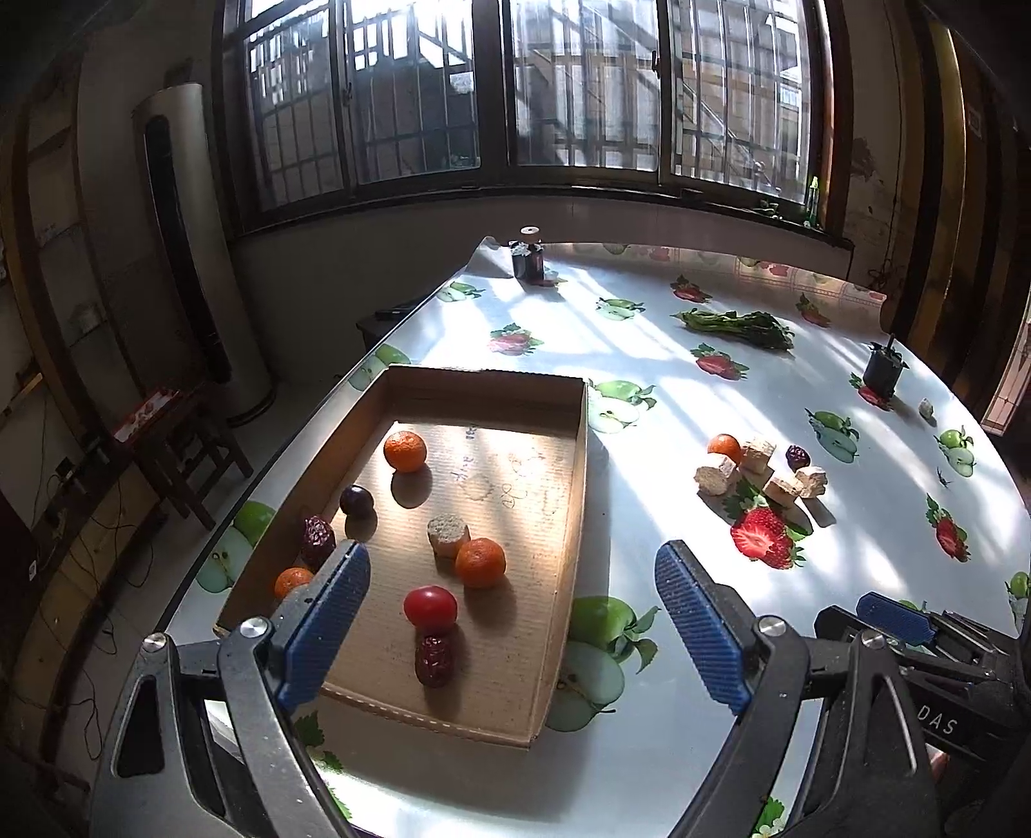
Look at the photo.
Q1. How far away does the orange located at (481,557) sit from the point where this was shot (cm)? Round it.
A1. Looks like 23 cm.

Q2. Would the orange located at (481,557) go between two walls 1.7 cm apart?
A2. No.

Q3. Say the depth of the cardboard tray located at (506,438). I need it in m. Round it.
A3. That's 0.35 m.

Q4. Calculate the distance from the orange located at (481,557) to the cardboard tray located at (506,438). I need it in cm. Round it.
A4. Just about 14 cm.

